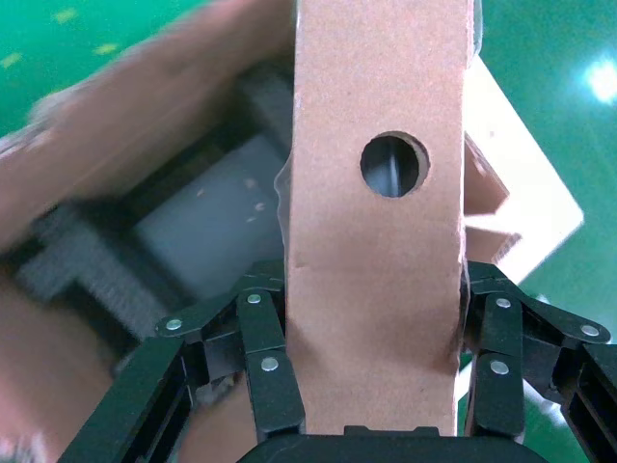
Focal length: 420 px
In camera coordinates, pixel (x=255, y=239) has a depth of 53cm.
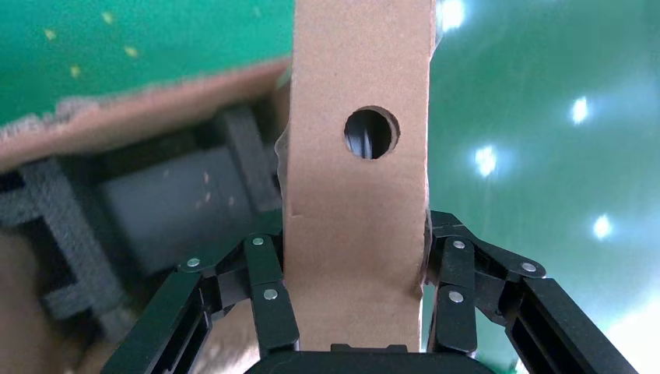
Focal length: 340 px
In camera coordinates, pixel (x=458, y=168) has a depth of 68cm.
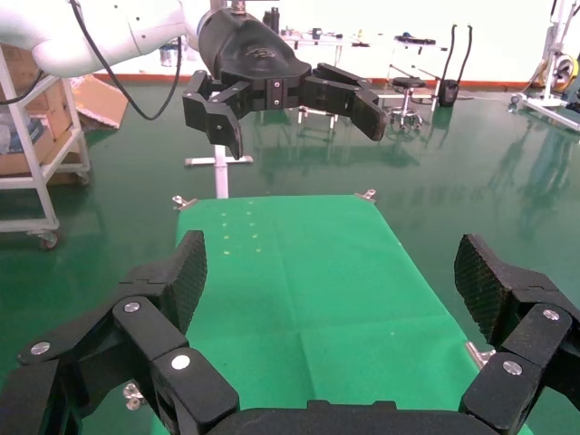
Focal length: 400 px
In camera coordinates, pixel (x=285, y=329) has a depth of 81cm.
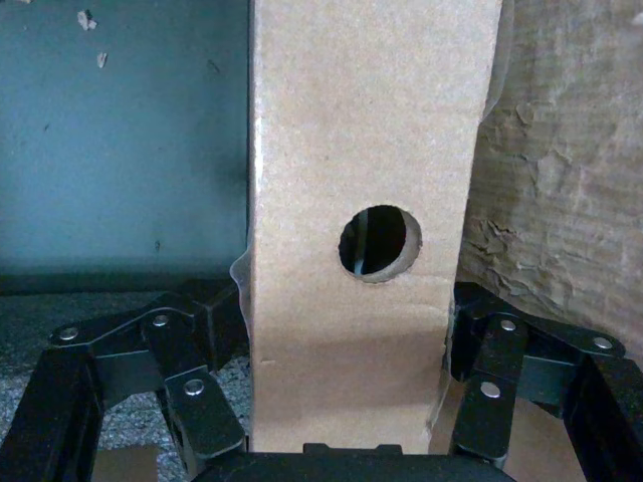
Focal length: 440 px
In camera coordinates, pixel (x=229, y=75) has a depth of 22cm.
